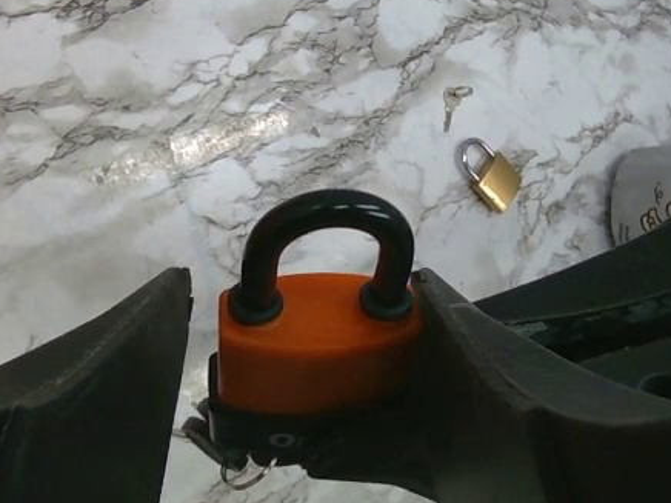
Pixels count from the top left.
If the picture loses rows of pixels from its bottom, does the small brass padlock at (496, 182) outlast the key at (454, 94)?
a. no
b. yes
a
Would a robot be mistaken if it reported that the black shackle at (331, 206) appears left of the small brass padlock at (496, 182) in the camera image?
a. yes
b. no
b
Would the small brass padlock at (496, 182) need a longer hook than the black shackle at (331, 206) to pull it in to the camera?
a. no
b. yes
b
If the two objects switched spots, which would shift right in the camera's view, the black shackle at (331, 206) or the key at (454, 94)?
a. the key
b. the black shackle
b
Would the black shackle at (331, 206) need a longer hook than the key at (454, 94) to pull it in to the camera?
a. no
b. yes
a
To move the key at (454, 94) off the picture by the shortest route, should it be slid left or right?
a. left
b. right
b
